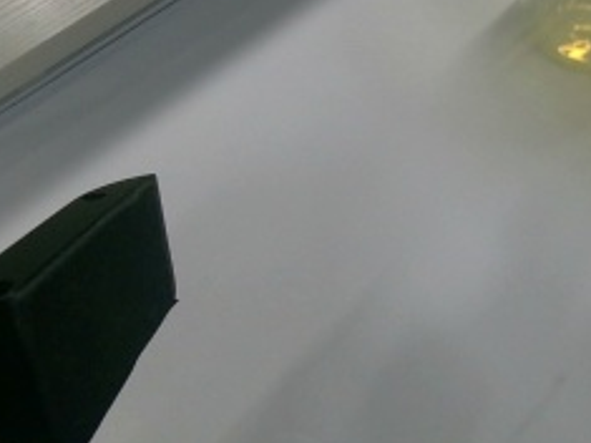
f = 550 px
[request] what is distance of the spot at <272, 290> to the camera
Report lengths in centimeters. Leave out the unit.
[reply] 15.1
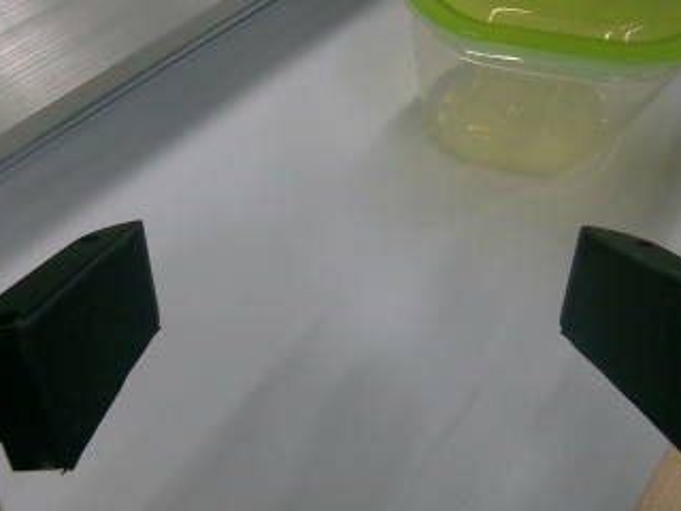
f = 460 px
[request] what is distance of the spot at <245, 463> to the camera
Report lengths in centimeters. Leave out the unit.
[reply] 12.4
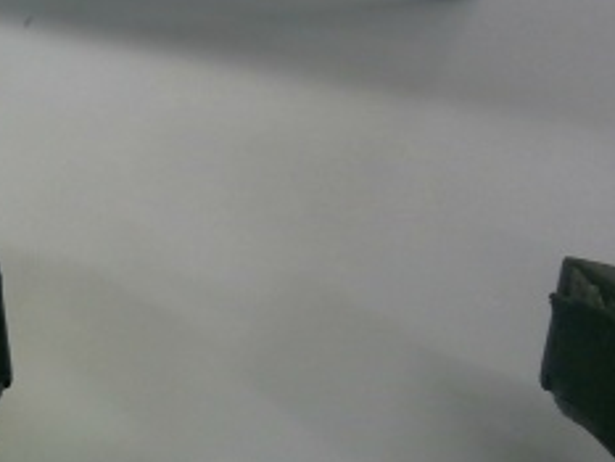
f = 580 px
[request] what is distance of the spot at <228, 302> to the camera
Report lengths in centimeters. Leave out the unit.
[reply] 14.5
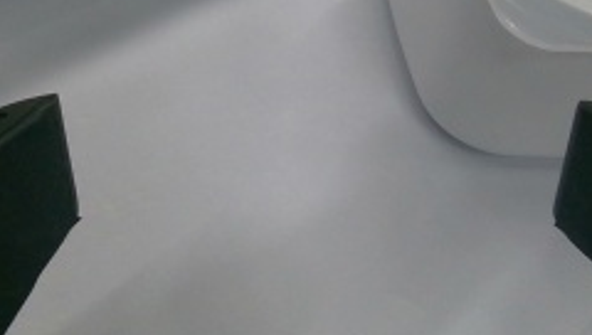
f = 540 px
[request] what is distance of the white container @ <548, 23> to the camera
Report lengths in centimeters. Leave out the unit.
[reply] 11.4
